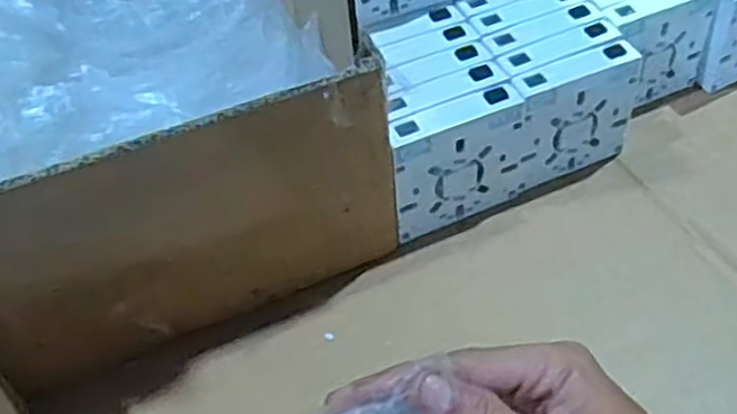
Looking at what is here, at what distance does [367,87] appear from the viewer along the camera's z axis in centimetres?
39.4

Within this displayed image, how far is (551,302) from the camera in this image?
18.57 inches

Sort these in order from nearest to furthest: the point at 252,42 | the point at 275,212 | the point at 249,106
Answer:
1. the point at 249,106
2. the point at 275,212
3. the point at 252,42

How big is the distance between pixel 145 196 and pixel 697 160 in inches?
14.06

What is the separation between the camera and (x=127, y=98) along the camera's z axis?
1.596ft

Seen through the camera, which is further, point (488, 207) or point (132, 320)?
point (488, 207)

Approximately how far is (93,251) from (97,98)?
0.115 meters

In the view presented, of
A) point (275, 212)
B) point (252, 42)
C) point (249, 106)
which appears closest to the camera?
point (249, 106)

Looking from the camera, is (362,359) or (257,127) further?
(362,359)

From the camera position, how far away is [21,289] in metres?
0.402

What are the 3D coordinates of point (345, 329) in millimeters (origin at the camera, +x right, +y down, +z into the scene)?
(-11, 70, 474)

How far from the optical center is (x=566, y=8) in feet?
1.698

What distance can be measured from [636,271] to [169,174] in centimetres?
27.8

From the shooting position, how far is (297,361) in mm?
464

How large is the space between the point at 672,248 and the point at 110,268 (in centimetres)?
32.6

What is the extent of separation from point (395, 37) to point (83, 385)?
0.887 feet

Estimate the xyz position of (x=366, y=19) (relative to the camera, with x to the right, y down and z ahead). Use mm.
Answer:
(0, -120, 513)

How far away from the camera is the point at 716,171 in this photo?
1.714 ft

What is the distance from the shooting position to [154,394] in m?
0.460

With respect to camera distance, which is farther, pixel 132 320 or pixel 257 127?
pixel 132 320

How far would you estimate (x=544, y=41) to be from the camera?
19.56 inches

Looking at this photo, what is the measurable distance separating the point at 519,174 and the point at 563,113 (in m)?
0.051

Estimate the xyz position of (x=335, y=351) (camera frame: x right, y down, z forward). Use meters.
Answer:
(-0.017, 0.081, 0.465)
